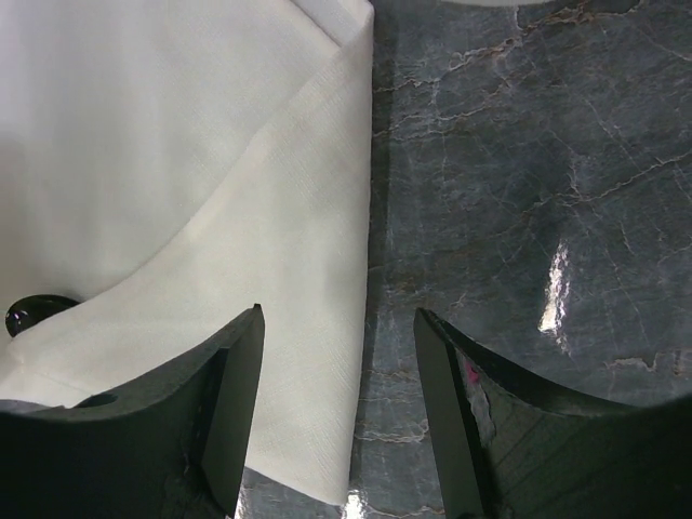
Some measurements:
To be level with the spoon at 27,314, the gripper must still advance 5.5 cm.
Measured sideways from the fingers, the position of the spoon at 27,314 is 18.3 cm to the left.
